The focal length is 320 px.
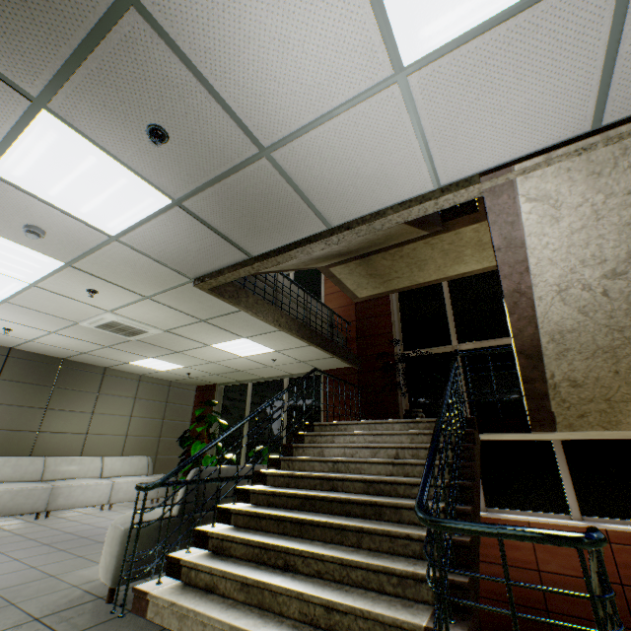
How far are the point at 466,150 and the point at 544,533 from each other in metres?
2.33

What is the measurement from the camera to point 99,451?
7.98 meters

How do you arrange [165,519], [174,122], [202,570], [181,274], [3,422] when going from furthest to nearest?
1. [3,422]
2. [181,274]
3. [165,519]
4. [202,570]
5. [174,122]

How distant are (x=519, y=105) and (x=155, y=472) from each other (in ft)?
35.8

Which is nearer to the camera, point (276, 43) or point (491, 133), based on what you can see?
point (276, 43)

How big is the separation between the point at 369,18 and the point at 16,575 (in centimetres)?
592

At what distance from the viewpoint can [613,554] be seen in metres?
4.69

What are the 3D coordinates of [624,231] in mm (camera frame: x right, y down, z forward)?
(2310, -630, 2357)

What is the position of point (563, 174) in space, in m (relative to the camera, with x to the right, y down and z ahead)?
(1.78, -1.02, 2.26)

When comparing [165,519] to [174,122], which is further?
[165,519]

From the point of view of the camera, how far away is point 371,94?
1.92m

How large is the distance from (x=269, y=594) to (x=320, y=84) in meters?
3.61

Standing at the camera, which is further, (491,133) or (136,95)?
(491,133)

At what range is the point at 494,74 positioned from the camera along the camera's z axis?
5.90 ft

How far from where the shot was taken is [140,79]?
185cm

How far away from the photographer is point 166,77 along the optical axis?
1839mm

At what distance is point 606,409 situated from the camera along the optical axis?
3.33 metres

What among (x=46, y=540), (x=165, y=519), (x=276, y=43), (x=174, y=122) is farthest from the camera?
(x=46, y=540)

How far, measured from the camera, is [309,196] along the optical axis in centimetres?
268

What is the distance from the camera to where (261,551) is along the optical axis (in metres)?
2.92

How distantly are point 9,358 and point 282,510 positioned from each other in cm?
727

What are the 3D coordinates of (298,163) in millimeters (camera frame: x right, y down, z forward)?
(-130, -1146, 2373)

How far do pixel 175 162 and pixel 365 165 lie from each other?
144 centimetres
